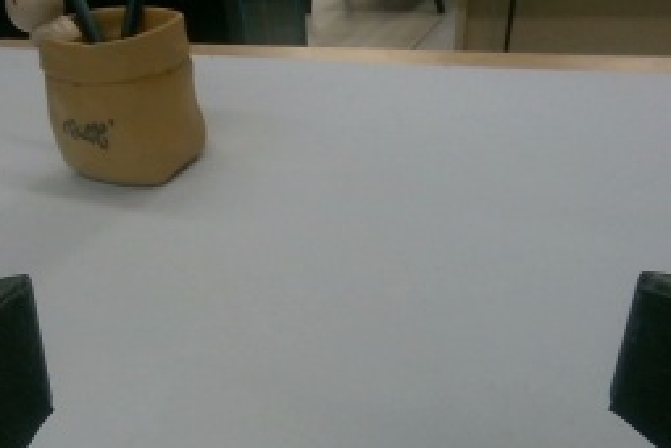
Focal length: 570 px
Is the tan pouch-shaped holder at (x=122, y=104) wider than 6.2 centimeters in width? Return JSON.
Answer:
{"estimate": true}
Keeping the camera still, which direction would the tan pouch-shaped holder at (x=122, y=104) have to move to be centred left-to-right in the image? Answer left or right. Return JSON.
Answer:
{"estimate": "right"}
